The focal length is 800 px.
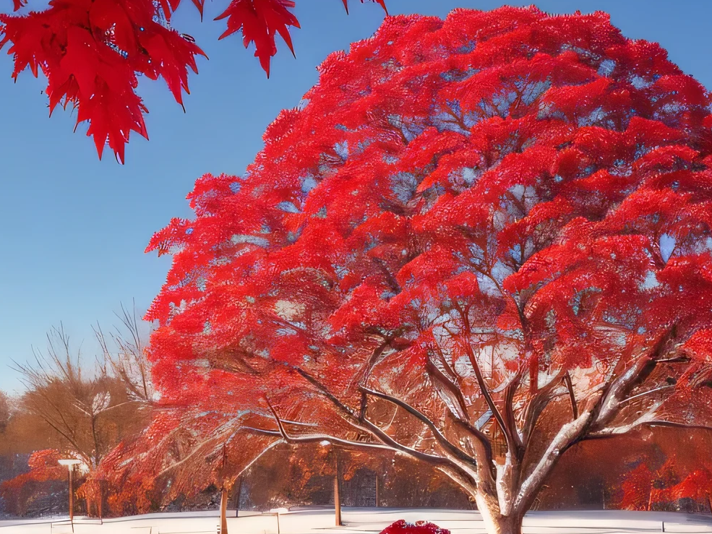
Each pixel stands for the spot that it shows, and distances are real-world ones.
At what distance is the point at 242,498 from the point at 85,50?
3114 centimetres

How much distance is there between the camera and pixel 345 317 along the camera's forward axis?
31.2 feet

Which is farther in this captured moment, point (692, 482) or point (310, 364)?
point (692, 482)

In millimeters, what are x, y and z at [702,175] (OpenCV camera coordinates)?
(3913, -1020, 9496)

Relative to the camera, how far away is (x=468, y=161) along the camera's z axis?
10.1m

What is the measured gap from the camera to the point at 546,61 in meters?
10.9

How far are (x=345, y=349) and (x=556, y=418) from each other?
13135mm

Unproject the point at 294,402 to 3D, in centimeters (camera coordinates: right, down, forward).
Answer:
(-96, 209, 1218)

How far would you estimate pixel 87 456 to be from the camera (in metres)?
23.5

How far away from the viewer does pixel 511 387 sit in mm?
11668

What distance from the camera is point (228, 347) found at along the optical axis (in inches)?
439

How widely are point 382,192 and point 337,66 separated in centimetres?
259

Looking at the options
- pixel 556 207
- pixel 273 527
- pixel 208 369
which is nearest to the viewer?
pixel 556 207

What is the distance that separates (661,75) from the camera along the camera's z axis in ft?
38.4

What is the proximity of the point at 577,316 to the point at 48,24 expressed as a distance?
896cm

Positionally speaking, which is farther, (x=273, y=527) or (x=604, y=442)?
(x=604, y=442)

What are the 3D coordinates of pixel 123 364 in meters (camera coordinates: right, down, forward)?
(-6.05, 2.54, 20.17)

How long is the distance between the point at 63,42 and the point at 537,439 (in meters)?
22.7

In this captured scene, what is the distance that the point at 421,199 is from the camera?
11096 mm

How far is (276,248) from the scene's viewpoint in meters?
11.4

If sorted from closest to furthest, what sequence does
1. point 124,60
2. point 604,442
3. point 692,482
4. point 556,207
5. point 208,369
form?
point 124,60, point 556,207, point 208,369, point 692,482, point 604,442

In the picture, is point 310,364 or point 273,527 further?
point 273,527

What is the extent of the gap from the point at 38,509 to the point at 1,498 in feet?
6.53
